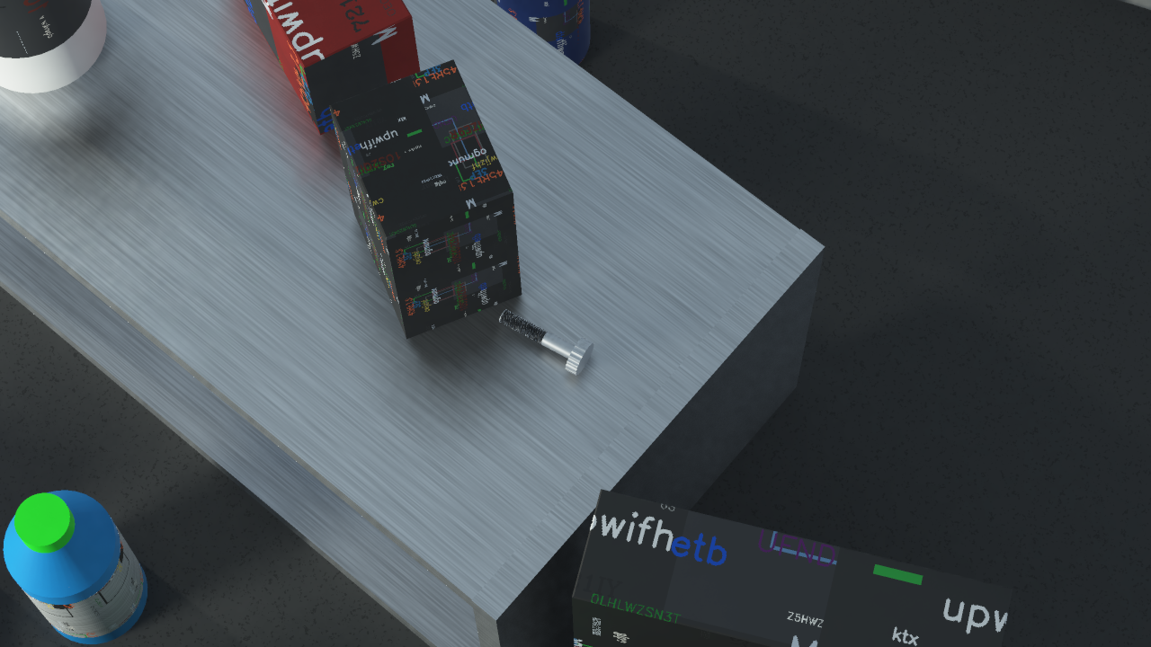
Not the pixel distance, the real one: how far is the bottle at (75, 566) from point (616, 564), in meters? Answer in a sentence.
It's about 0.34 m.
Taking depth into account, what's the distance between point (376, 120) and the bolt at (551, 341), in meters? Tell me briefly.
Looks like 0.16 m.
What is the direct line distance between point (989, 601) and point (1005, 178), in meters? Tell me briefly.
~0.46 m
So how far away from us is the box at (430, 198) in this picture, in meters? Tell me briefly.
1.15 m, roughly.
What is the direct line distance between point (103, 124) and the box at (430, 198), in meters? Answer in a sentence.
It comes to 0.25 m.
